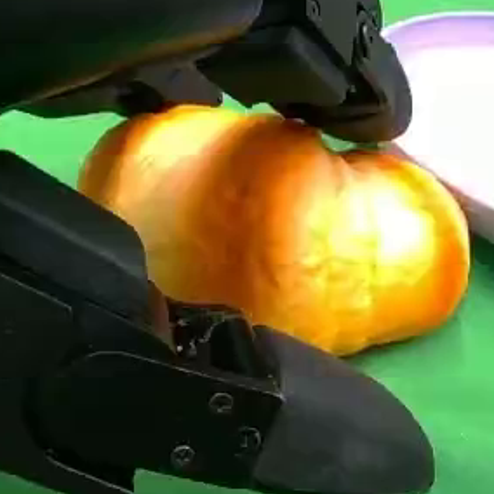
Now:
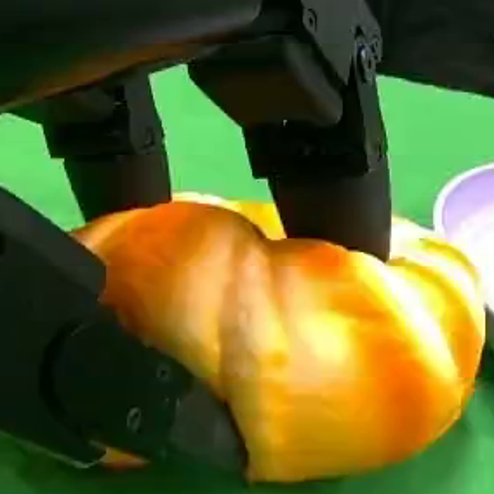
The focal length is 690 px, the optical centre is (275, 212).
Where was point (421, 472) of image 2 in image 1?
hidden
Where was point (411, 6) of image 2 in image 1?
out of view
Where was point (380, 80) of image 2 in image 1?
out of view
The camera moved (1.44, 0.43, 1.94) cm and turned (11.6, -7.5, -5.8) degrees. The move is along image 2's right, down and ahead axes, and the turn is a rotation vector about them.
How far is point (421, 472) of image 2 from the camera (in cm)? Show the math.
In image 1: hidden, so can't triangulate
Estimated depth ≈ 15.7 cm
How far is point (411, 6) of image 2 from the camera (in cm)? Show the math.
In image 1: out of view, so can't triangulate
Estimated depth ≈ 90.0 cm
